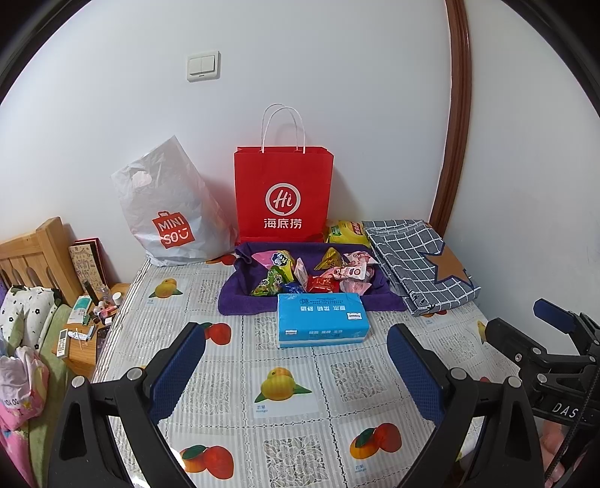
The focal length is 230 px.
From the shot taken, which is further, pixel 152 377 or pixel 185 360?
pixel 185 360

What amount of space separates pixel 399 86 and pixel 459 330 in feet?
2.248

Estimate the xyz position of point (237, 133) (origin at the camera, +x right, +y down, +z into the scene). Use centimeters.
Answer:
(-15.7, -33.8, 53.4)

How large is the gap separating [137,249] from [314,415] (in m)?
0.750

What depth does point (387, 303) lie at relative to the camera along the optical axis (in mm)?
458

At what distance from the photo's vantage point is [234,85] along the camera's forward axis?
17.90 inches

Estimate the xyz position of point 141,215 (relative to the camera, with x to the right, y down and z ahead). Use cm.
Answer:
(-36.6, -10.8, 45.0)

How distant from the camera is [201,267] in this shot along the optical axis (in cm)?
55.1

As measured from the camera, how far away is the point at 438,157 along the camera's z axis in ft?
2.076

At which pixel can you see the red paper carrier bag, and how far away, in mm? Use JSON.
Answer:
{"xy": [283, 195], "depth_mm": 533}

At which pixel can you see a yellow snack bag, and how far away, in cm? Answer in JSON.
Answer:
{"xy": [344, 232], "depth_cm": 64.7}

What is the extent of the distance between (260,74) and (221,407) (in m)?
0.720

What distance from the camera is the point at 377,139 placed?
58.8 cm

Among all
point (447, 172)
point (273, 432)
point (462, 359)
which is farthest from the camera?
point (447, 172)

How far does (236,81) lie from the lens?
0.448 metres

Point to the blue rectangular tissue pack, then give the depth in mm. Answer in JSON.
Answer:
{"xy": [323, 319], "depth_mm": 368}

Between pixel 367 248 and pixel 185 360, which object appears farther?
pixel 367 248

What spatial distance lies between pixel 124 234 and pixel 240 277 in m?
0.512

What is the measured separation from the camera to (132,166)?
0.353 meters

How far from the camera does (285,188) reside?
52.3cm

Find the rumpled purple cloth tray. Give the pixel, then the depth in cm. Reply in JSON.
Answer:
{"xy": [239, 300], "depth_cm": 42.8}
